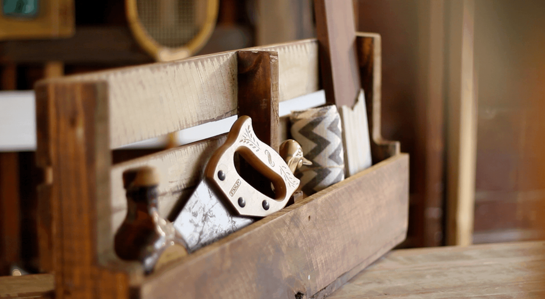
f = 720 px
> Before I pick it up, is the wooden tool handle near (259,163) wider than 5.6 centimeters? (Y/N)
Y
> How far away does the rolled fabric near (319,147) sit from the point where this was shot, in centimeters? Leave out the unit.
111.4
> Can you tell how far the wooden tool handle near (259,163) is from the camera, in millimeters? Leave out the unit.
964
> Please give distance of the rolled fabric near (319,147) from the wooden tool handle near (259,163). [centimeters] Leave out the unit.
17.6
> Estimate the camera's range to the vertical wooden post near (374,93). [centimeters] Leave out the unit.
131.1
